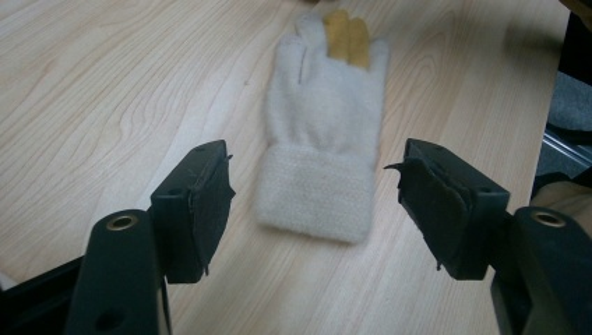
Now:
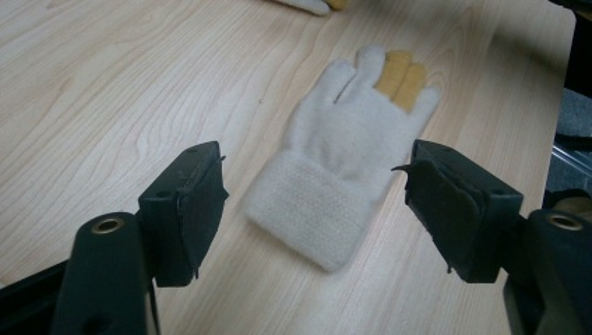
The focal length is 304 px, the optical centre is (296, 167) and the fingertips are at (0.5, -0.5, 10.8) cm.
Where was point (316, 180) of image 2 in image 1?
[314, 164]
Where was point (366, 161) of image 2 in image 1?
[351, 128]
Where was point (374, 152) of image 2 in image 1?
[355, 117]
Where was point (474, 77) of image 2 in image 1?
[465, 59]
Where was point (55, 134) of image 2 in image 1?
[38, 114]
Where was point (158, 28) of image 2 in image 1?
[144, 11]
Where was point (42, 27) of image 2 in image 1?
[27, 9]
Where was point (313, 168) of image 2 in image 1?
[307, 153]
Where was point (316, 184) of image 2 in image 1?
[316, 168]
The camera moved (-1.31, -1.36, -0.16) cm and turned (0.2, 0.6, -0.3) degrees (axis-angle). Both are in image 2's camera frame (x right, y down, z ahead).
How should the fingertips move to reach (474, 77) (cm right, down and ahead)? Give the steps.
Match in image 1: (465, 59)
Lens distortion: small
Without the rotation = (465, 59) rotated by (-0.2, -0.6, 0.3) degrees = (461, 62)
Parallax in y = 62 - 77 = -15 px
Pixels from centre = 62 - 167 = -105 px
Depth = (focal length * move down - pixels from centre * move ahead) / parallax = (304 * (-1.36) - (-105) * (-0.16)) / (-15) = (-413.44 - 16.8) / (-15) = -430.24 / (-15) = 28.7 cm
Right of the camera = (x - centre x) * depth / focal length = (474 - 296) * 28.7 / 304 = 16.8 cm
Down from the camera = (y - centre y) * depth / focal length = (77 - 167) * 28.7 / 304 = -8.5 cm
Offset = (right, down, depth) - fingertips = (16.8, -8.5, 28.7) - (0.5, -0.5, 10.8) = (16.3, -8.0, 17.9) cm
Between the fingers? no
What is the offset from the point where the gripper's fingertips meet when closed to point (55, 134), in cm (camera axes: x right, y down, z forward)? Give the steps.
Match in image 1: (38, 114)
Lens distortion: small
Without the rotation = (38, 114) rotated by (-0.2, -0.6, 0.3) degrees = (33, 113)
Parallax in x = 33 - 55 = -22 px
Pixels from centre = 33 - 296 = -263 px
Depth = (focal length * move right - pixels from centre * move ahead) / parallax = (304 * (-1.31) - (-263) * (-0.16)) / (-22) = (-398.24 - 42.08) / (-22) = -440.32 / (-22) = 20.0 cm
Right of the camera ≈ -16.1 cm
Down from the camera ≈ -2.2 cm
Offset = (right, down, depth) - fingertips = (-16.1, -2.2, 20.0) - (0.5, -0.5, 10.8) = (-16.6, -1.7, 9.2) cm
Between the fingers? no
